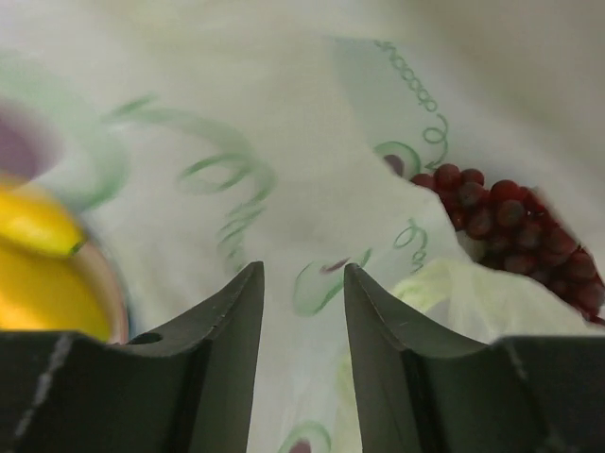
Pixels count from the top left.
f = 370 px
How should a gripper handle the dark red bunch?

Grip it gently so the small round pieces aren't crushed or pulled off.

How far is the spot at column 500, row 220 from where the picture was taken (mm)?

Close to 285 mm.

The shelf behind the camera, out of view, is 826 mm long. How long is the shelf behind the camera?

826 mm

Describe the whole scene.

A dark two-fingered gripper reaches in over a pale cloth printed with green curling lines. Something bright yellow sits in a rounded container on the left, and a bunch of dark red, grape-like balls lies on the right. Parts of the view are blurry.

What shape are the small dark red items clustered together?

Round, like little balls

